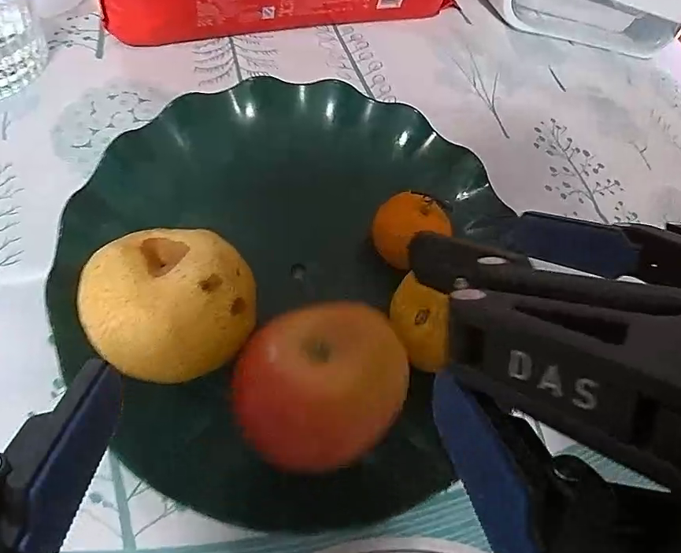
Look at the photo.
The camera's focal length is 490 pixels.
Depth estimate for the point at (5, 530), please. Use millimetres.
58 millimetres.

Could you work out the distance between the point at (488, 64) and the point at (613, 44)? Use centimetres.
19.2 centimetres.

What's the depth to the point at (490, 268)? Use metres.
0.124 metres.

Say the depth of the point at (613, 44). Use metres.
0.409 metres.

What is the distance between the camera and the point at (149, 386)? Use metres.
0.197 metres.

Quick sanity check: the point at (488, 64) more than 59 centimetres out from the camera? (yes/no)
No.

